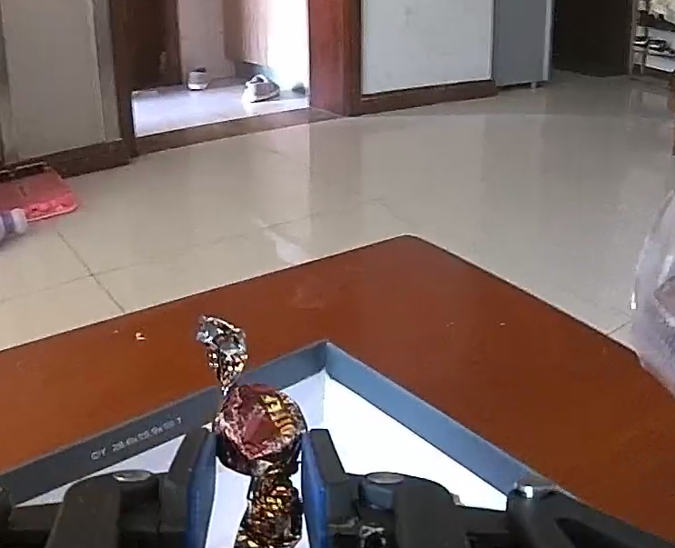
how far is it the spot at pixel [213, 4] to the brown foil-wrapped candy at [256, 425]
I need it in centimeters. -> My estimate is 373.4 cm.
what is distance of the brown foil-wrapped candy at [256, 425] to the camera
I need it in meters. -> 0.148 m from the camera.
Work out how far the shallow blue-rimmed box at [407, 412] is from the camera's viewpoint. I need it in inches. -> It's roughly 9.6 in from the lens.
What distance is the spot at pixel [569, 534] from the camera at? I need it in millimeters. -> 88 mm, roughly.
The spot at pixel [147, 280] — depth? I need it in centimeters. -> Approximately 142.6 cm.
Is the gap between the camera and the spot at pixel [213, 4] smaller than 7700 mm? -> Yes.
